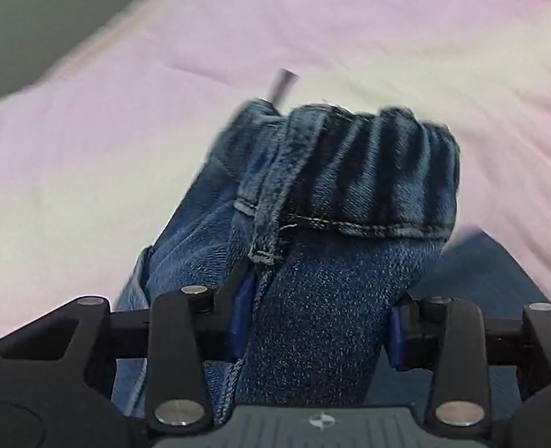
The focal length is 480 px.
- Say the depth of the spot at pixel [182, 342]. (in millimeters) Return JSON.
- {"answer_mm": 86}
- In terms of distance to the camera, which is greater: the spot at pixel [95, 336] or the spot at pixel [331, 72]? Return JSON.
- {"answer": "spot at pixel [331, 72]"}
- how far away is the spot at pixel [322, 22] from the spot at pixel [331, 72]
(in millimeters) Return JSON.
- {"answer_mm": 138}
- How far does the camera sit from the spot at pixel [10, 0]? (in millimeters) Return JSON.
- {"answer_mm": 881}
- dist the spot at pixel [10, 0] to the spot at pixel [100, 119]? (in millimeters) Return JSON.
- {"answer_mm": 570}
